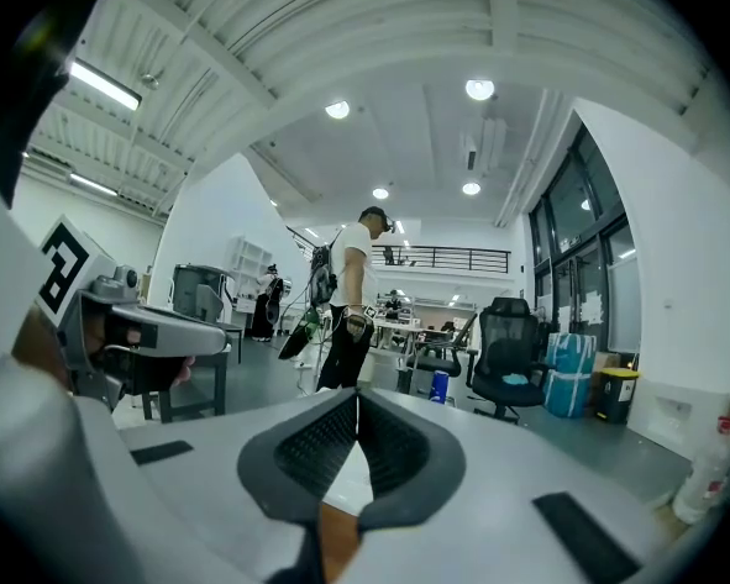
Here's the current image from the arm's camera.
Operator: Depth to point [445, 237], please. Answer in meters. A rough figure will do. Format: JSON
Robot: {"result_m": 6.09}
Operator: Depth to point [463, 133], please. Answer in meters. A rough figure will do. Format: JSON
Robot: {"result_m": 3.27}
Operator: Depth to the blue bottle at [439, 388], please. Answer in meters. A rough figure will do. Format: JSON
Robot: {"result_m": 0.49}
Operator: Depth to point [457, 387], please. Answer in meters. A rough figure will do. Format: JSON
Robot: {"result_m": 2.28}
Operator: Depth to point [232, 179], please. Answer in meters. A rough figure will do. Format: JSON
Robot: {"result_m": 2.65}
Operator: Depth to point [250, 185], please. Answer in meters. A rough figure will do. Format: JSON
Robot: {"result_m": 3.11}
